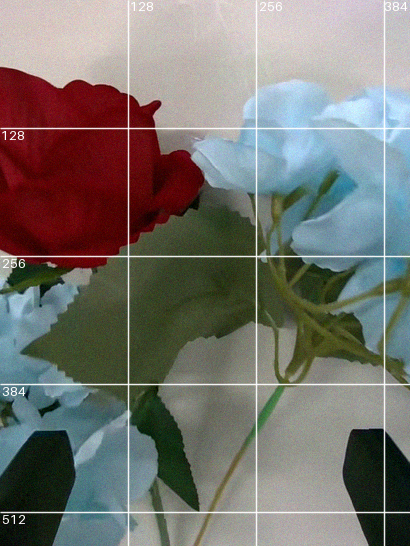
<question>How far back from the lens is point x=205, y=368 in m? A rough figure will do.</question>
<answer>0.19</answer>
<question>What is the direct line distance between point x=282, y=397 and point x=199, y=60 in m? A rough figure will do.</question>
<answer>0.17</answer>
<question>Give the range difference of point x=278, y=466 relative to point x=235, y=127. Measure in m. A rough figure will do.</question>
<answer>0.03</answer>
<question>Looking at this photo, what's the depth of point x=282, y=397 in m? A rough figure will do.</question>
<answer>0.18</answer>
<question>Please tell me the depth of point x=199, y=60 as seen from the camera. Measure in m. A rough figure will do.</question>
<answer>0.15</answer>
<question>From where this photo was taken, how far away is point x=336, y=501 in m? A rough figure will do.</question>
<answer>0.18</answer>
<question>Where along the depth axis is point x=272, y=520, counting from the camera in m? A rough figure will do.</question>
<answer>0.20</answer>
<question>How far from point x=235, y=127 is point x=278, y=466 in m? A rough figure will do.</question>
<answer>0.18</answer>
